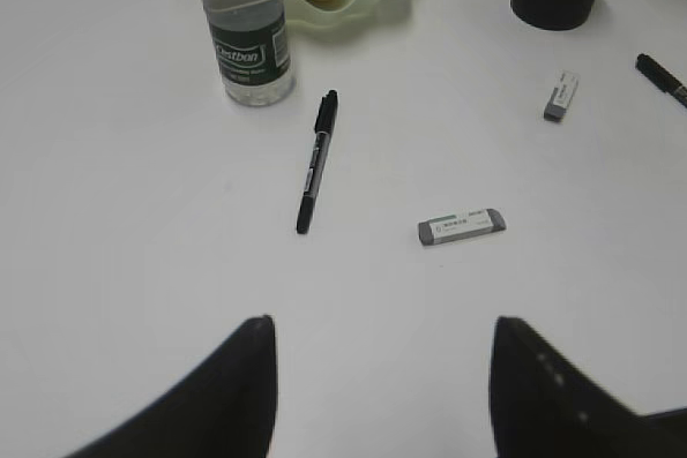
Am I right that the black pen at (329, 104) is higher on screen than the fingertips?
Yes.

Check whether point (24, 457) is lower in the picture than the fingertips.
Yes.

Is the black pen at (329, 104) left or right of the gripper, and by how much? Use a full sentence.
With respect to the gripper tips, the lateral displacement of the black pen at (329, 104) is 42 mm to the left.

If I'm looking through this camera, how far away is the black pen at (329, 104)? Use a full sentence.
The black pen at (329, 104) has a depth from the camera of 470 mm.

